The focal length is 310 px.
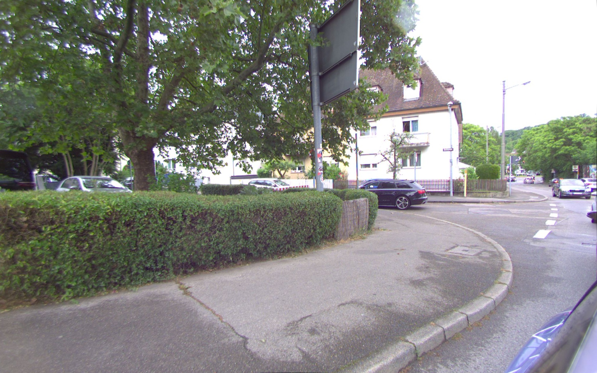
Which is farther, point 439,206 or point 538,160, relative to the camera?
point 538,160

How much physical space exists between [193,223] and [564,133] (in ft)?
234

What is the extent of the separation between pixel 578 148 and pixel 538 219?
5835cm

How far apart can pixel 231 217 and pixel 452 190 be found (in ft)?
67.1

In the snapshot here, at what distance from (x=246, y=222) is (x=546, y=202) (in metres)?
20.9

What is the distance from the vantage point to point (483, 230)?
30.2 feet

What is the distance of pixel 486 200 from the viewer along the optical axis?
1869 cm

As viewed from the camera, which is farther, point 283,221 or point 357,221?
point 357,221

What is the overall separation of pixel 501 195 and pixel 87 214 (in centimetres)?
2361

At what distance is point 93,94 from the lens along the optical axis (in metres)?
6.58

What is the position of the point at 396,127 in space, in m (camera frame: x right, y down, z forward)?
(8.80, -4.59, 26.57)

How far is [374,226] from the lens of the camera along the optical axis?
880 cm

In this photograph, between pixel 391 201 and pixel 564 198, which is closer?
pixel 391 201

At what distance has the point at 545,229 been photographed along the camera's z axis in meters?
9.05

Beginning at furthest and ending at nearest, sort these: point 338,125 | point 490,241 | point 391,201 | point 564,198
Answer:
point 564,198 → point 391,201 → point 338,125 → point 490,241

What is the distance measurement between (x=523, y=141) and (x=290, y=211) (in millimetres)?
95769

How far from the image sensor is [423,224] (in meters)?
9.22

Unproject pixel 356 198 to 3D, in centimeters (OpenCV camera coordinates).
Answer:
(151, 35, 748)

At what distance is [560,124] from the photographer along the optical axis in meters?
54.9

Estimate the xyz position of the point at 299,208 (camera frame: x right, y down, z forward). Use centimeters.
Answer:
(9, 42, 531)

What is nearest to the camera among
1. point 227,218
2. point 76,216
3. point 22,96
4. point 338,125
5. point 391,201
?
point 76,216

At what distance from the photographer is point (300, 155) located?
1083cm

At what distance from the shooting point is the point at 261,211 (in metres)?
4.79
